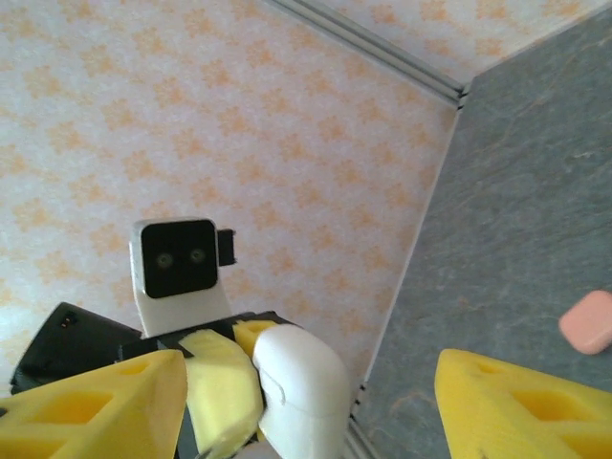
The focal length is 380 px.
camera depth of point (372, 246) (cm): 79.2
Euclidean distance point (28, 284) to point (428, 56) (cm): 85.4
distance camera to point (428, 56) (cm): 75.6
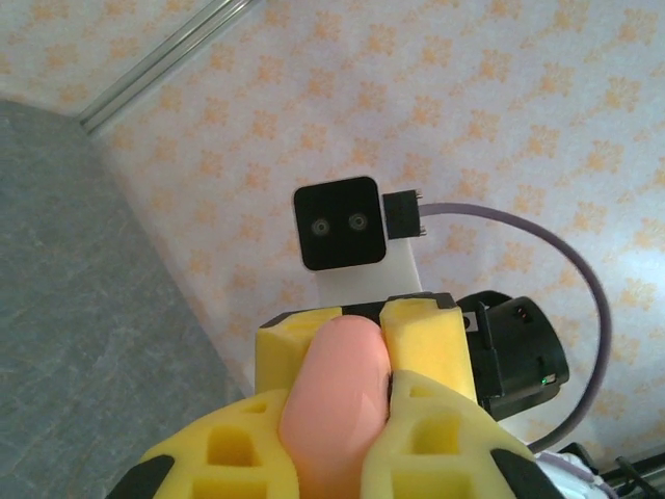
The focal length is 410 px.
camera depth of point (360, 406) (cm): 7.2
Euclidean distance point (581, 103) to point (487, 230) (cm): 24.0
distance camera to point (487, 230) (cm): 68.2
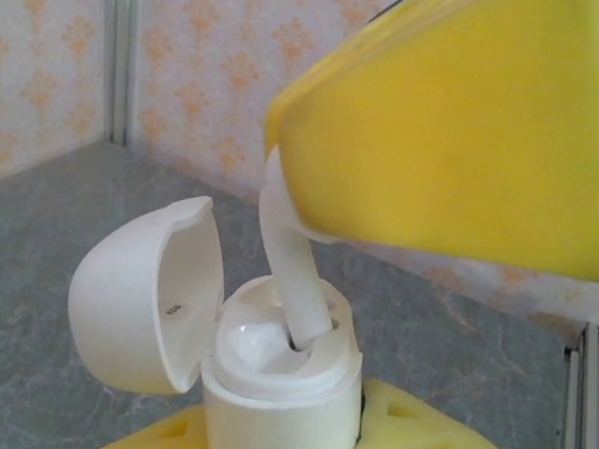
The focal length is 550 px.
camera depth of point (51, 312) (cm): 52.1
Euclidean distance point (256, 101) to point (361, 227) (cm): 72.4
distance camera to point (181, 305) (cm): 8.8
